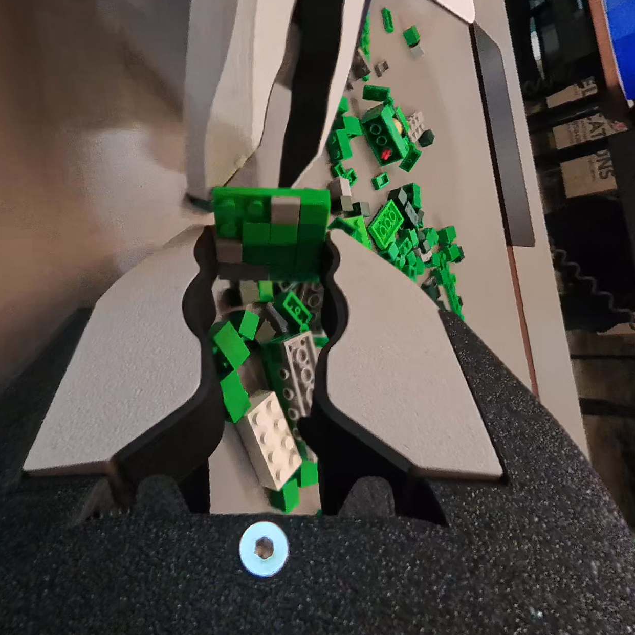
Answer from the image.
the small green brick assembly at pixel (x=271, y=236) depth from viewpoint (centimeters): 12
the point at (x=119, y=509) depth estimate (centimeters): 7
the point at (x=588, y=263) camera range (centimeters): 152
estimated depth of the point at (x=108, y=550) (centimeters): 5
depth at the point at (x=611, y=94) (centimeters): 145
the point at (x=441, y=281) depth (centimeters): 30
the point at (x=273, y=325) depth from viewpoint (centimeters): 18
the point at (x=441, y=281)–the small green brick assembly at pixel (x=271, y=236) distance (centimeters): 20
